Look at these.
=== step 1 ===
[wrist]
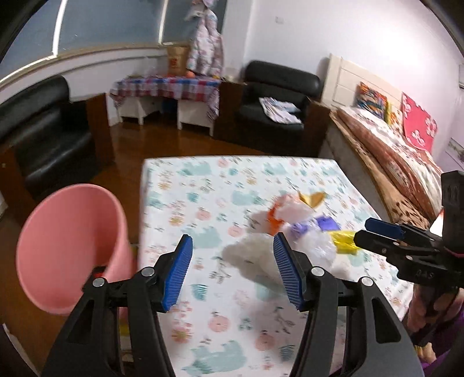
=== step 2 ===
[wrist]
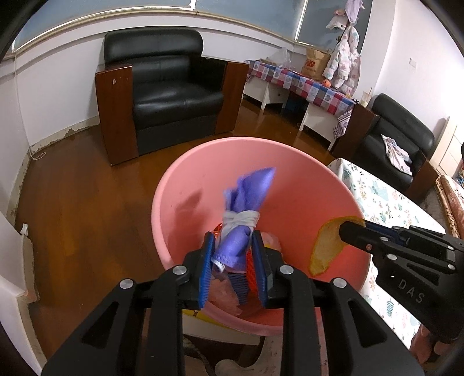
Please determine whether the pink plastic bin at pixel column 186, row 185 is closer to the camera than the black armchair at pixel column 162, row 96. Yep
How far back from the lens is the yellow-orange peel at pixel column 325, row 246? 14.1 cm
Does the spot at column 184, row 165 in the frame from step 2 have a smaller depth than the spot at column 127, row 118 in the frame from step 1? Yep
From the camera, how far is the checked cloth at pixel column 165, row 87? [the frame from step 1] 142.2 cm
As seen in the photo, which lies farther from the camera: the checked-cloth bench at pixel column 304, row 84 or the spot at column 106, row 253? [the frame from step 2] The checked-cloth bench at pixel column 304, row 84
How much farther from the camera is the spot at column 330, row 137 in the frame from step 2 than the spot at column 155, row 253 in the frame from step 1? 122.2 cm
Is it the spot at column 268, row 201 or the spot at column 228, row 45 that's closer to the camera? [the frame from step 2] The spot at column 268, row 201
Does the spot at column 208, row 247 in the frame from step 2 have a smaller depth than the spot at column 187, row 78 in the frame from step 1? Yep
